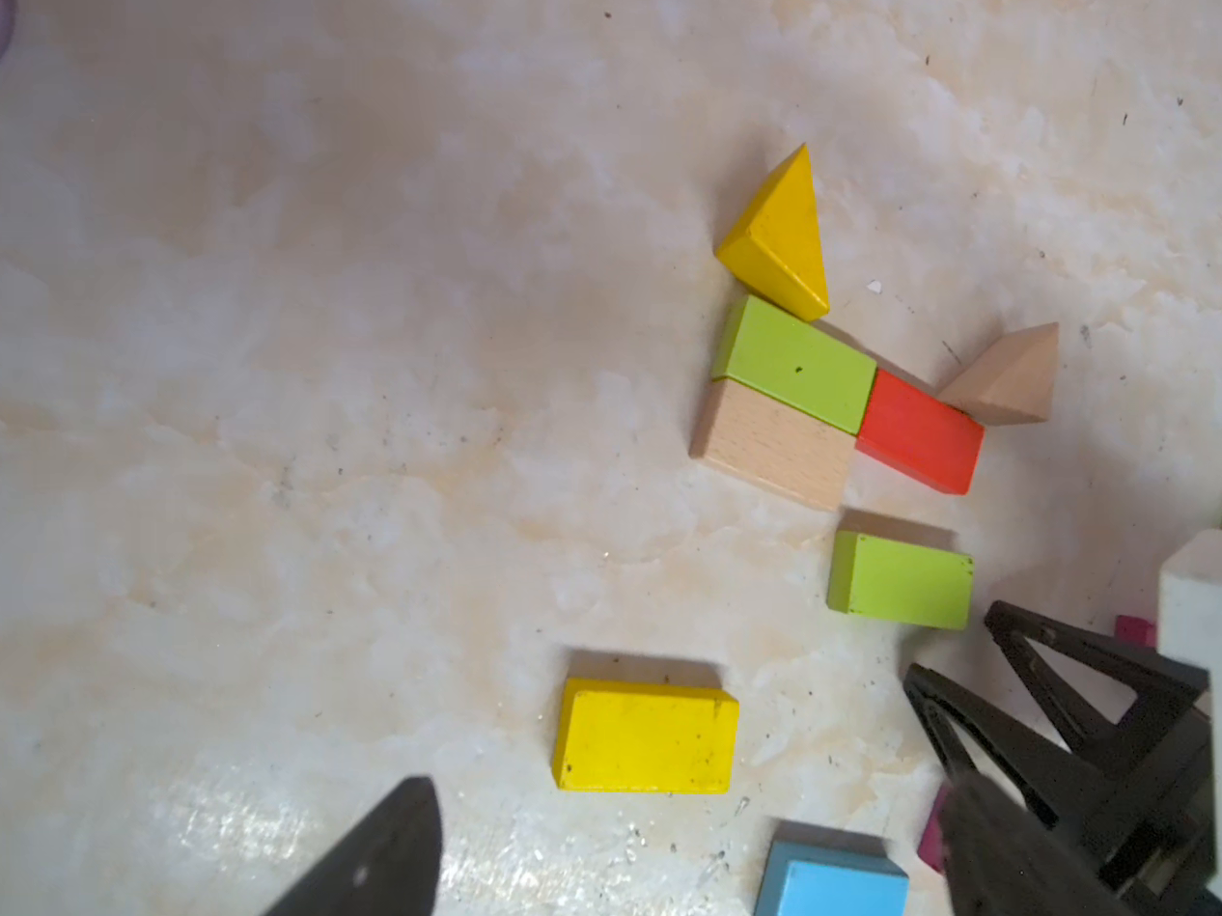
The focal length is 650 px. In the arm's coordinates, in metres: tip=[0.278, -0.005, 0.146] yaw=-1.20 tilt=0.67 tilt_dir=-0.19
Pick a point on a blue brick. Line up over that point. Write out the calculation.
Blue brick: pixel (834, 890)
Where the gripper would land: (537, 639)
Error right in the picture ≈ 0.108 m
Error up in the picture ≈ -0.094 m
Picture right, in the arm's axes = (cos(yaw), sin(yaw)) = (cos(-1.20), sin(-1.20)) = (0.362, -0.932)
Picture up, in the arm's axes = (-sin(yaw), cos(yaw)) = (0.932, 0.362)
Move = error right · picture right + error up · picture up = 0.108 · (0.362, -0.932) + (-0.094) · (0.932, 0.362) = (-0.049, -0.135) m
Target = tip + move = (0.278, -0.005) + (-0.049, -0.135) = (0.229, -0.140) m
Distance to move = √((-0.049)² + (-0.135)²) = 0.144 m
Lined up already (within 0.02 m)? 0.144 ≥ 0.02, so no
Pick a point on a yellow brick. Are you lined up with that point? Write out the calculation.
Yellow brick: pixel (647, 735)
Where the gripper would land: (537, 639)
Error right in the picture ≈ 0.034 m
Error up in the picture ≈ -0.030 m
Picture right, in the arm's axes = (cos(yaw), sin(yaw)) = (cos(-1.20), sin(-1.20)) = (0.362, -0.932)
Picture up, in the arm's axes = (-sin(yaw), cos(yaw)) = (0.932, 0.362)
Move = error right · picture right + error up · picture up = 0.034 · (0.362, -0.932) + (-0.030) · (0.932, 0.362) = (-0.016, -0.043) m
Target = tip + move = (0.278, -0.005) + (-0.016, -0.043) = (0.262, -0.048) m
Distance to move = √((-0.016)² + (-0.043)²) = 0.046 m
Lined up (within 0.02 m)? 0.046 ≥ 0.02, so no
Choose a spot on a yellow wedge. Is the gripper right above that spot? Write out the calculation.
Yellow wedge: pixel (777, 239)
Where the gripper would land: (537, 639)
Error right in the picture ≈ 0.074 m
Error up in the picture ≈ 0.126 m
Picture right, in the arm's axes = (cos(yaw), sin(yaw)) = (cos(-1.20), sin(-1.20)) = (0.362, -0.932)
Picture up, in the arm's axes = (-sin(yaw), cos(yaw)) = (0.932, 0.362)
Move = error right · picture right + error up · picture up = 0.074 · (0.362, -0.932) + 0.126 · (0.932, 0.362) = (0.144, -0.023) m
Target = tip + move = (0.278, -0.005) + (0.144, -0.023) = (0.422, -0.028) m
Distance to move = √(0.144² + (-0.023)²) = 0.146 m
Lined up (within 0.02 m)? 0.146 ≥ 0.02, so no
